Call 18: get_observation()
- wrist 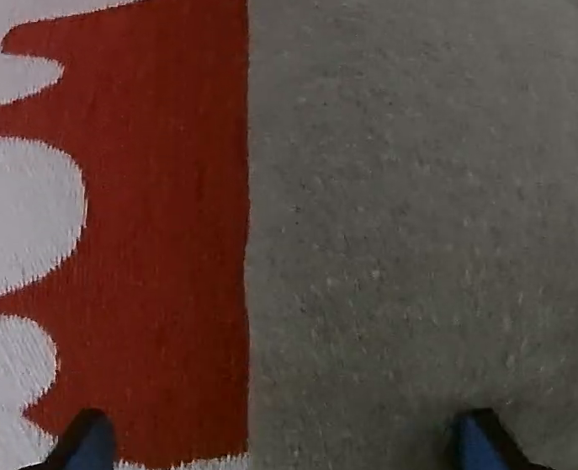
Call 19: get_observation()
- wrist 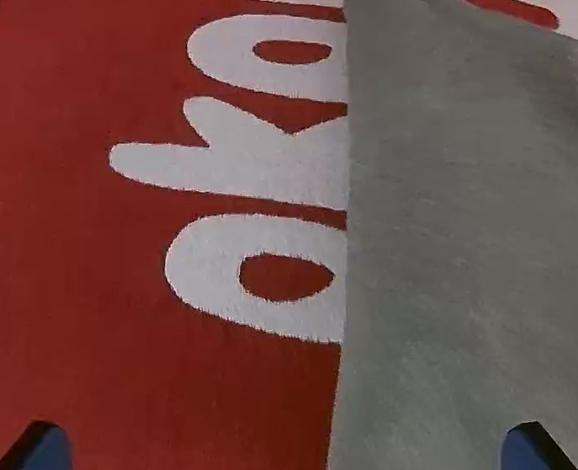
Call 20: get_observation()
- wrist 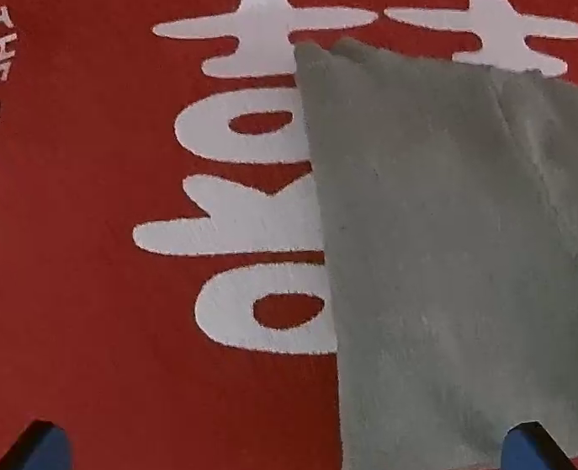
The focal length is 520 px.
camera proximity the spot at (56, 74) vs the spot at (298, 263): the spot at (298, 263)
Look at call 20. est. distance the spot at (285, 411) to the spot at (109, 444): 0.13 m
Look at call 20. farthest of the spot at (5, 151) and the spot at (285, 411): the spot at (5, 151)
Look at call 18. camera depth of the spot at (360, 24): 0.13 m
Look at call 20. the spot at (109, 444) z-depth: 0.33 m
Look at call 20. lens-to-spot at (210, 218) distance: 0.36 m
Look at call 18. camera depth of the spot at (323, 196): 0.12 m
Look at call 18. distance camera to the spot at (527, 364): 0.11 m
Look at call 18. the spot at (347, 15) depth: 0.13 m
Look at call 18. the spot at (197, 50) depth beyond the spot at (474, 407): 0.07 m
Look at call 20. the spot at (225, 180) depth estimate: 0.36 m
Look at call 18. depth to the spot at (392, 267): 0.11 m
